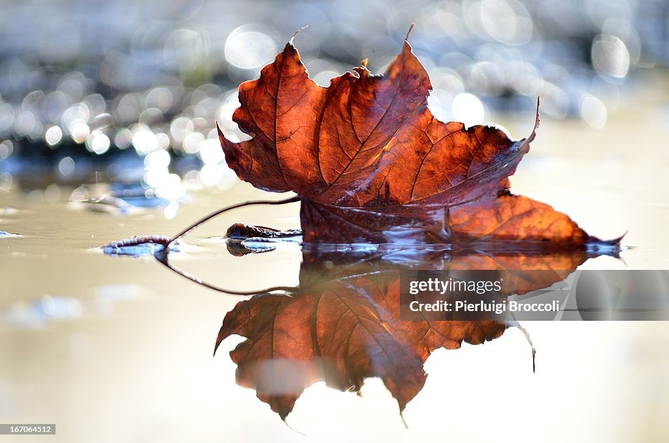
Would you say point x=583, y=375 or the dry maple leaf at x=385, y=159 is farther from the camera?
The dry maple leaf at x=385, y=159

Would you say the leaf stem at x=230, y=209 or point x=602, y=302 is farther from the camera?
The leaf stem at x=230, y=209

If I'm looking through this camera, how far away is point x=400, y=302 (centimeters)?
26.0 centimeters

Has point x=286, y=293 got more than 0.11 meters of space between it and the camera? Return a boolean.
True

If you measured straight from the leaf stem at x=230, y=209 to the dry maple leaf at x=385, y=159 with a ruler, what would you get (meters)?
0.050 meters

